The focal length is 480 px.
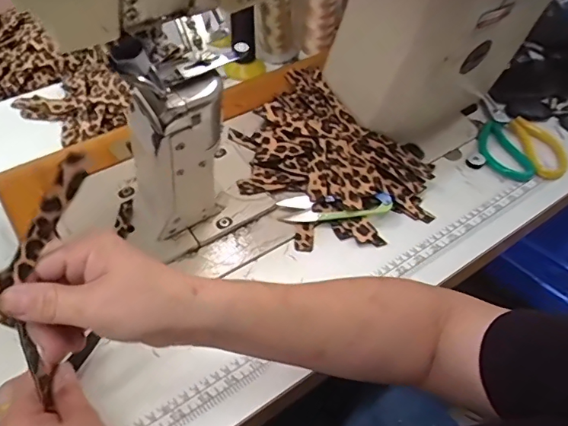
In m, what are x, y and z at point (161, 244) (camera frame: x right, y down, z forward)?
(-0.124, 0.032, 0.486)

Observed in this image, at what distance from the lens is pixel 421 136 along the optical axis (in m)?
0.698

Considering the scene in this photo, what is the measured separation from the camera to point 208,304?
296 millimetres

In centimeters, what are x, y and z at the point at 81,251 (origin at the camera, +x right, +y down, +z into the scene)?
(-11.8, 2.2, 28.0)

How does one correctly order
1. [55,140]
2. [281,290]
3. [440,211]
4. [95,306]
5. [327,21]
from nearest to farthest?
[95,306] → [281,290] → [440,211] → [55,140] → [327,21]

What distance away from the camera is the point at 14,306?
0.268 meters

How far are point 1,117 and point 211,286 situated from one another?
0.480 m

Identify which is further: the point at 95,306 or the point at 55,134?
the point at 55,134

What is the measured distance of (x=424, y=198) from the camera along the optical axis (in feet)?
1.785

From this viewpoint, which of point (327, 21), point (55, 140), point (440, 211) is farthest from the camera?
point (327, 21)

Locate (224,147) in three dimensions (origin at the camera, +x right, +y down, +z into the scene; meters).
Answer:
(-0.070, -0.076, 0.563)

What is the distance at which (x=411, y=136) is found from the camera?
0.709 m

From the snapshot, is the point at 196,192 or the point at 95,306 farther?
the point at 196,192

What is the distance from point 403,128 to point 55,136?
473 millimetres

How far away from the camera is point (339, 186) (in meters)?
0.516

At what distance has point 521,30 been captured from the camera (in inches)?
22.93

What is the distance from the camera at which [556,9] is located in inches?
29.53

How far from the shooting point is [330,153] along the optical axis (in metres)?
0.539

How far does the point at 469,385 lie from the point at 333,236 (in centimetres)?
20.8

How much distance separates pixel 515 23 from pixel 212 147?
1.264ft

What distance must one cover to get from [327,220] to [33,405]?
31.4cm

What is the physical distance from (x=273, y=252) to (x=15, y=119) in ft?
1.280

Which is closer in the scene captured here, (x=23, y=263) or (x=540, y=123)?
(x=23, y=263)
